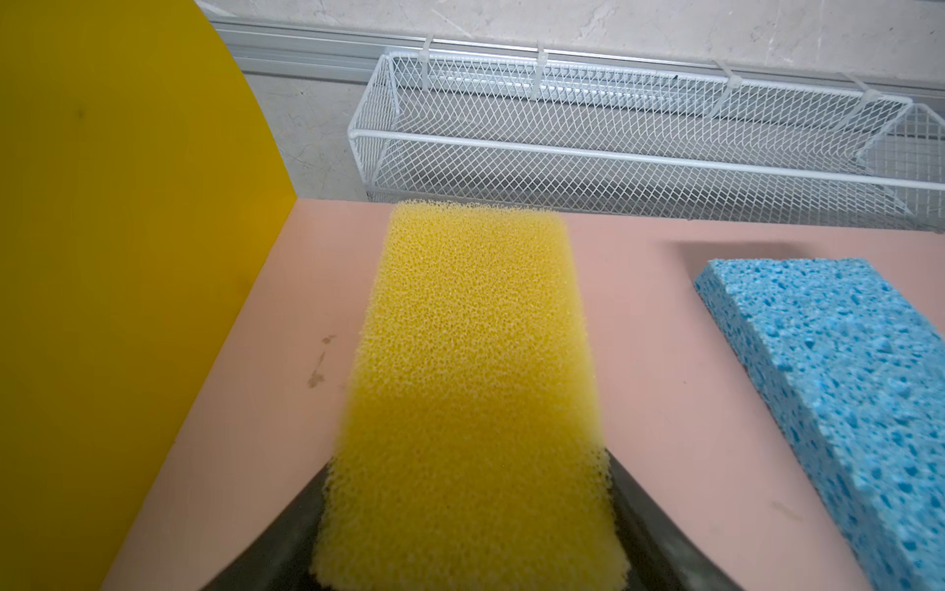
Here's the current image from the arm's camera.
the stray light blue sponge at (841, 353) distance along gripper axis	3cm.
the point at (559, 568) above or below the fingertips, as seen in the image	Below.
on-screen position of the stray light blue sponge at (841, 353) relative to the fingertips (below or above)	Above.
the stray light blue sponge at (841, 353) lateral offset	Right: 13cm.
